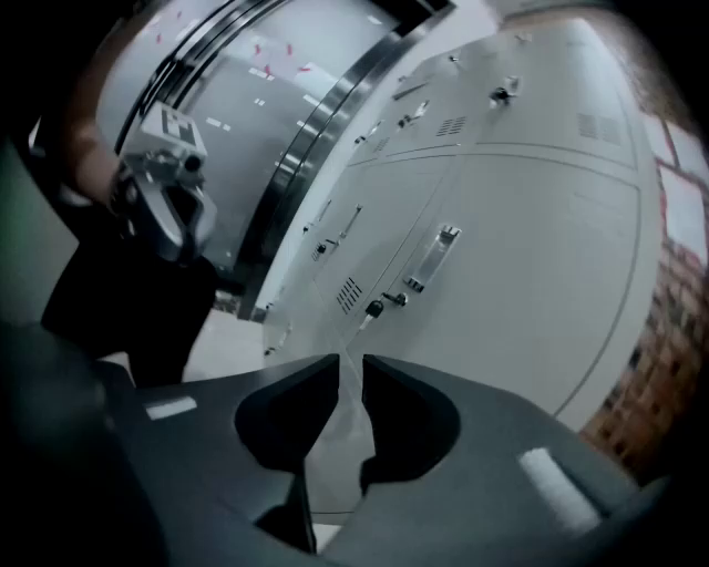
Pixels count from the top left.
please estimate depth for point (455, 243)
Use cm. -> 22.3
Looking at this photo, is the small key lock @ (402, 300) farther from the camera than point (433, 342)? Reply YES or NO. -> YES
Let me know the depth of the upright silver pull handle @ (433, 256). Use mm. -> 247
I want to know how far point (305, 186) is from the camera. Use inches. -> 27.6
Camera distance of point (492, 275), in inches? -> 6.8
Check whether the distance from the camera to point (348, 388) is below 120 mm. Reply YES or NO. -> NO
